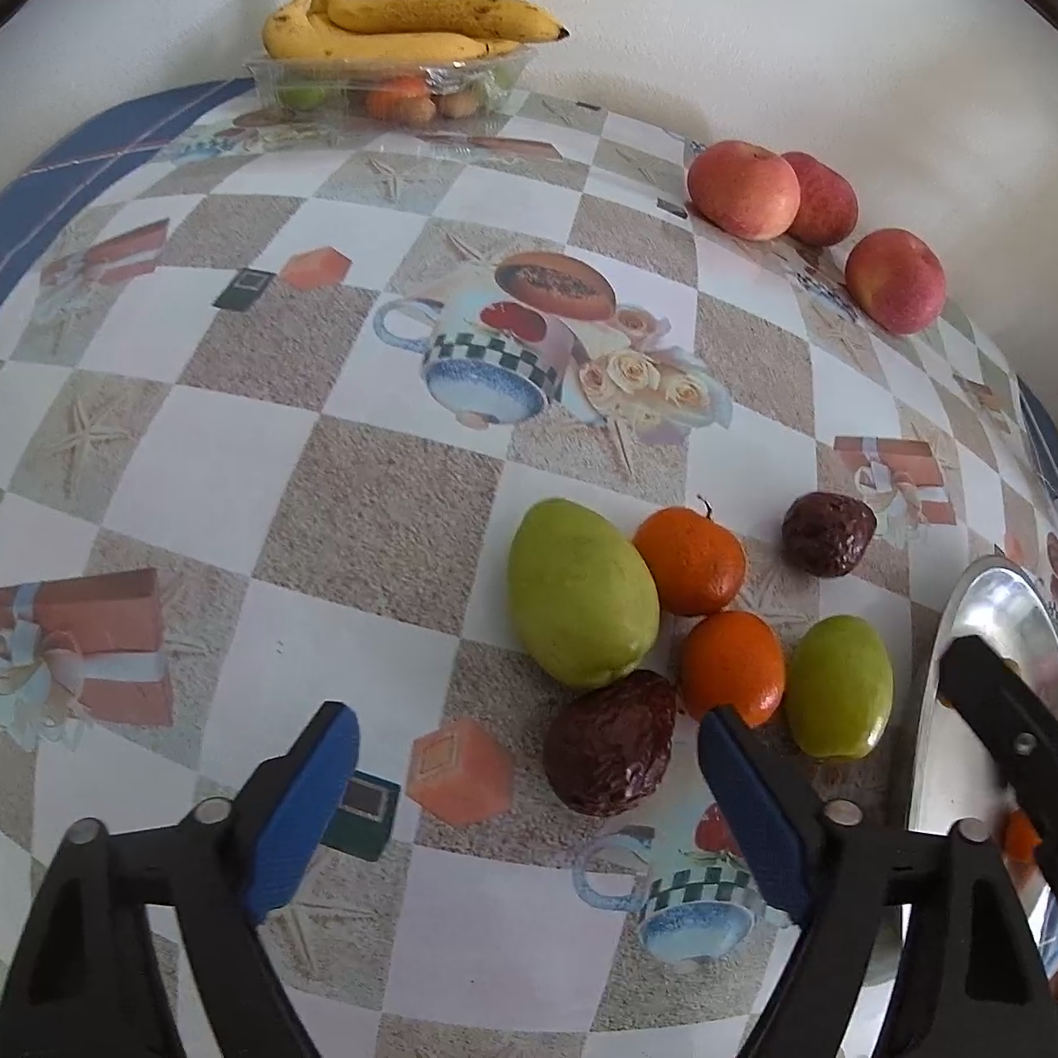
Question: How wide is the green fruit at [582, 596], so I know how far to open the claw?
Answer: I'd estimate 36 millimetres.

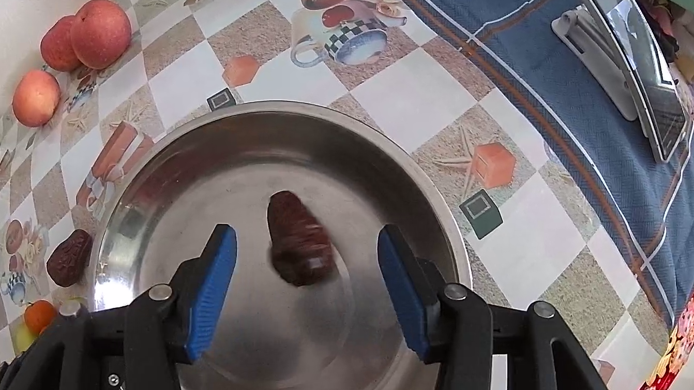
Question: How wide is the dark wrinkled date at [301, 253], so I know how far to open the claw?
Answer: I'd estimate 30 millimetres.

